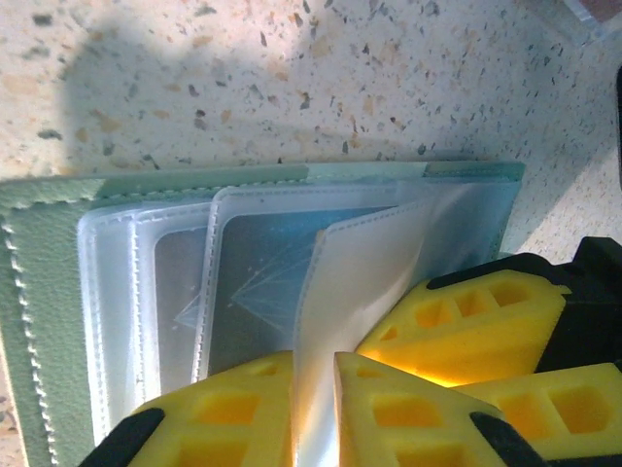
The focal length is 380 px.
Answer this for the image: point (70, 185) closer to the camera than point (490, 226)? yes
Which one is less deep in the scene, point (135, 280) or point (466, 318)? Point (135, 280) sits closer.
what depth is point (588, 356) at Looks like 11.2 cm.
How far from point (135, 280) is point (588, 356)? Around 12.6 cm, point to point.
